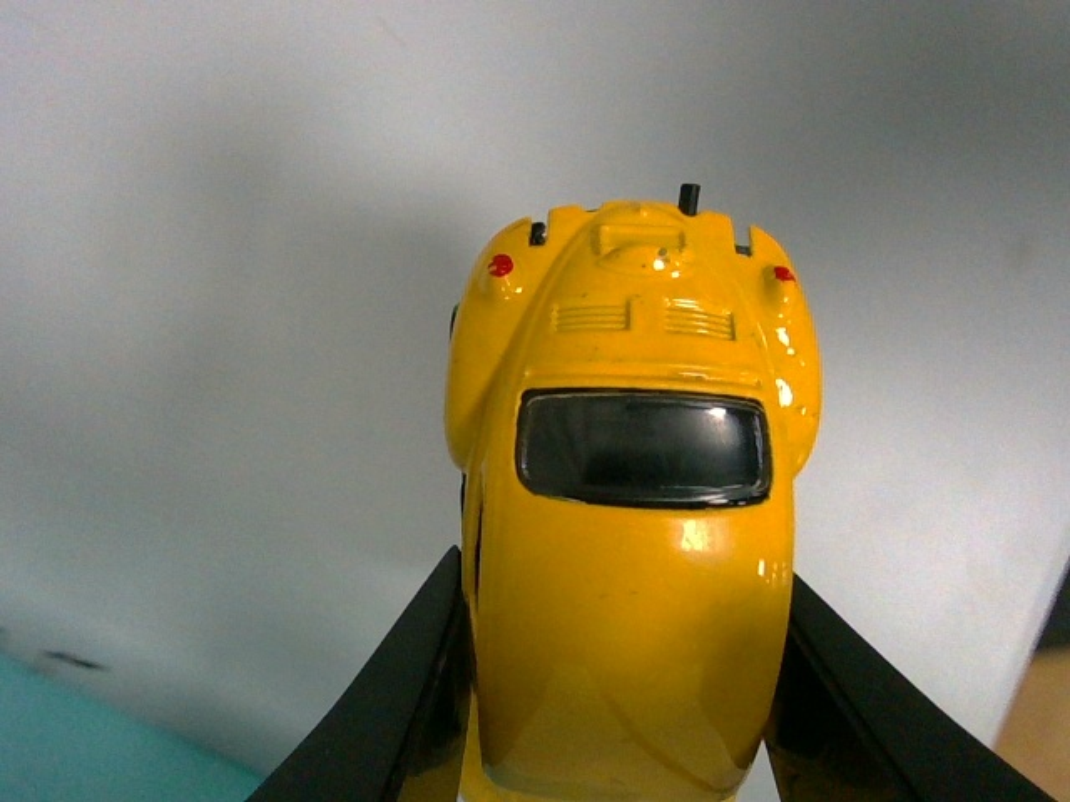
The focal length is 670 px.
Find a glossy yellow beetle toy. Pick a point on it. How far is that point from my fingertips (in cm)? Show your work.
Where the fingertips would meet: at (592, 551), depth ≈ 10.2 cm
Glossy yellow beetle toy: at (629, 552), depth ≈ 6.8 cm
Forward = object depth - fingertip depth = 6.8 - 10.2 = -3.4 cm
Right of the fingertips ≈ 0.1 cm
Down from the fingertips ≈ -0.7 cm
Total distance = sqrt(forward^2 + right^2 + down^2) = sqrt((-3.4)^2 + 0.1^2 + (-0.7)^2) = 3.5 cm
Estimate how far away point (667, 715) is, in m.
0.07
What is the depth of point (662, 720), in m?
0.07
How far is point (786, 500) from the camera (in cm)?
7.3
